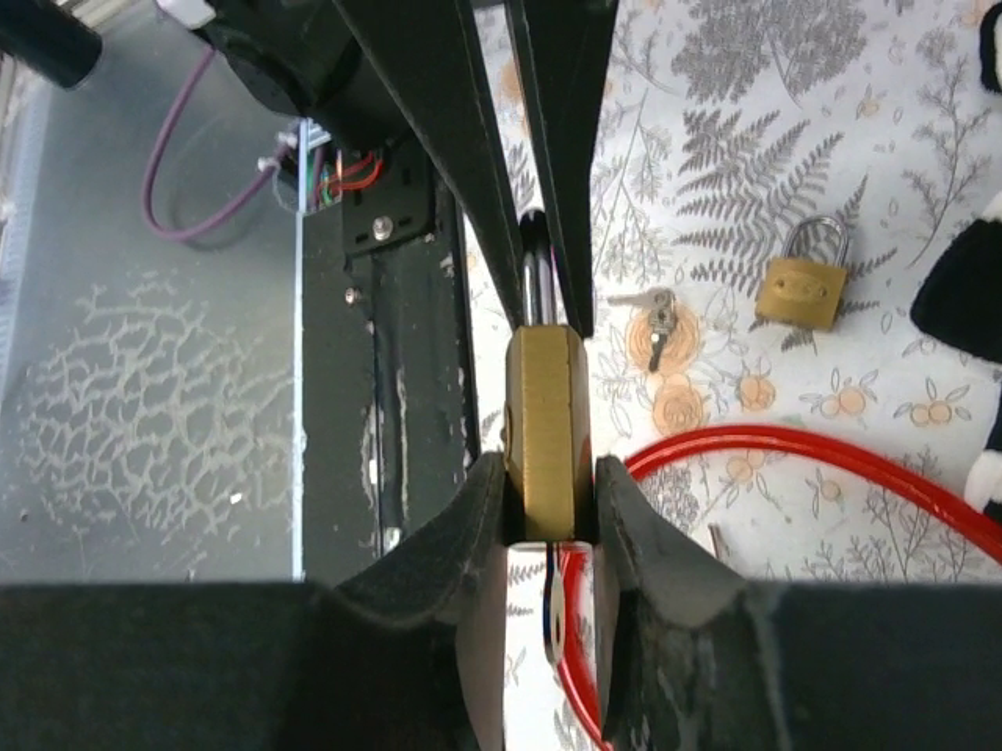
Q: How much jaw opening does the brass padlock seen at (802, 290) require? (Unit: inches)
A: The brass padlock seen at (802, 290): about 1.4 inches.
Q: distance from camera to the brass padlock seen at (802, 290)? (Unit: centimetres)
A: Its depth is about 32.5 centimetres.
